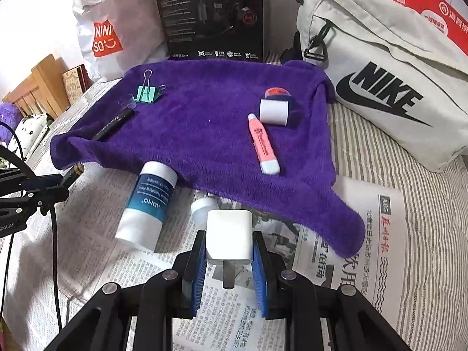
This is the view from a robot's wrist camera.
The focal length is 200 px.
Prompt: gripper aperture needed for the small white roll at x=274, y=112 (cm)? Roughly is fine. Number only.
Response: 3

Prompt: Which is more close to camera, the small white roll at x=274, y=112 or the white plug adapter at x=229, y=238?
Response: white plug adapter

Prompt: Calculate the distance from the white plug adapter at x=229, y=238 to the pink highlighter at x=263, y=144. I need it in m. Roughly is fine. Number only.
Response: 0.12

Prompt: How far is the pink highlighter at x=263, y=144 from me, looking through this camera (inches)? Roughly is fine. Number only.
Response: 7

